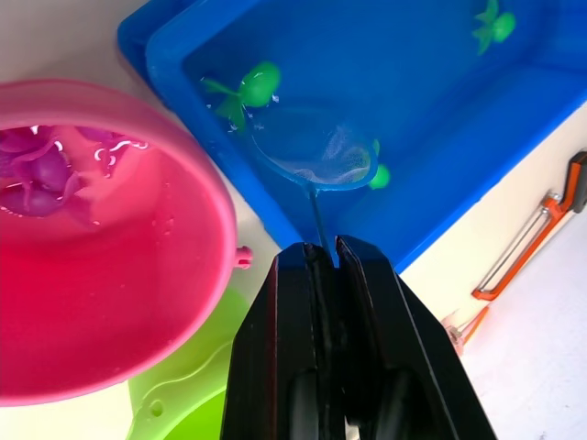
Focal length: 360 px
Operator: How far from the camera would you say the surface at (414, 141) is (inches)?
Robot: Depth: 10.8 inches.
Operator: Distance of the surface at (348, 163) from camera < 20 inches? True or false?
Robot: true
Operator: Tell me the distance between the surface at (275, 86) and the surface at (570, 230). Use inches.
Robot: Roughly 25.2 inches.
